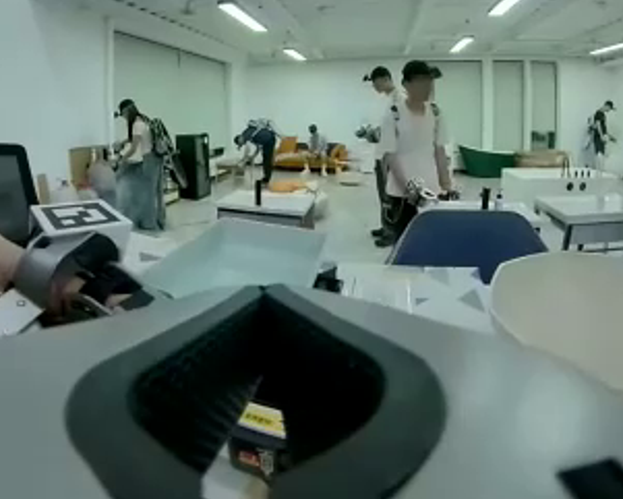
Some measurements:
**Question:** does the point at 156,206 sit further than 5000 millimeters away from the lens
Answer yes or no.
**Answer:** no

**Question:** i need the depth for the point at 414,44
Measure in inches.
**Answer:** around 172.2 inches

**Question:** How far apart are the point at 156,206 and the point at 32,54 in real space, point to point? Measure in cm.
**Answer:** around 211.4 centimeters

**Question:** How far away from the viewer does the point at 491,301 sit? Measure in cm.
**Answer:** around 37.7 centimeters

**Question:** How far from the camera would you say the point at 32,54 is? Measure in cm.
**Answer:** around 186.6 centimeters

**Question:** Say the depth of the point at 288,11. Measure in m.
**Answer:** around 3.335 meters

